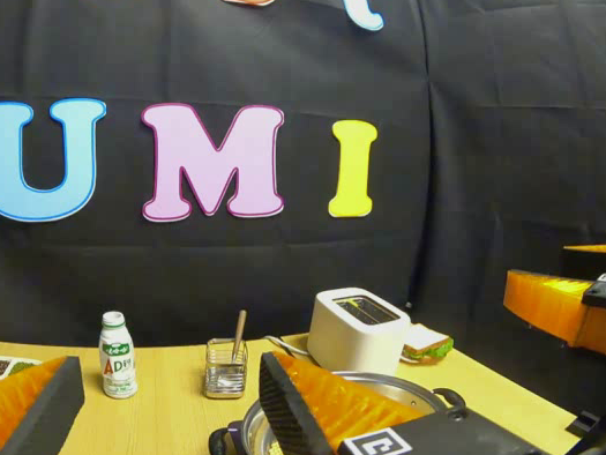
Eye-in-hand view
<question>Find the real distance, not the image one, between the point at (391, 114) and the point at (338, 326). I need it in m. Return JSON.</question>
<answer>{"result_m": 0.739}</answer>
<question>How far is the point at (195, 278) from me, looking through this camera? I need it in m. Return JSON.</question>
<answer>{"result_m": 0.894}</answer>
<question>Can you tell if the point at (338, 326) is more than 1 meter away from the camera? Return JSON.</question>
<answer>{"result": false}</answer>
<question>distance from camera to the point at (391, 114)? I need it in m. Return JSON.</question>
<answer>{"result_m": 1.082}</answer>
